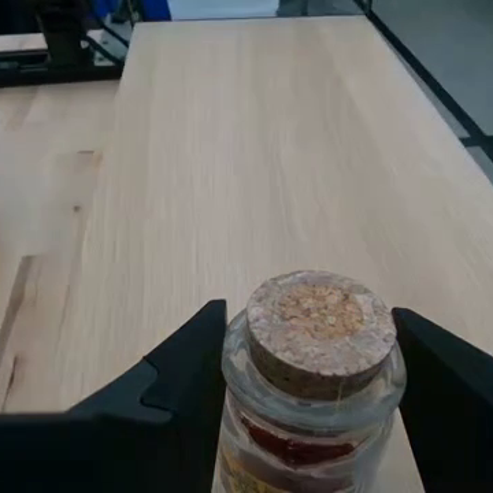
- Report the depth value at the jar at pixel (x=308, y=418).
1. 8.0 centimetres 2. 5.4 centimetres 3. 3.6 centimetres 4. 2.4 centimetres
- 1
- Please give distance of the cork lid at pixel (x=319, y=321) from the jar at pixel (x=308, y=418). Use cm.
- 1.8 centimetres
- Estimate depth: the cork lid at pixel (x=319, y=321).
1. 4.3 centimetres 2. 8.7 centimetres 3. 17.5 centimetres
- 2
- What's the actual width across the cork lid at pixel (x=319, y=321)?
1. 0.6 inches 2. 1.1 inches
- 2
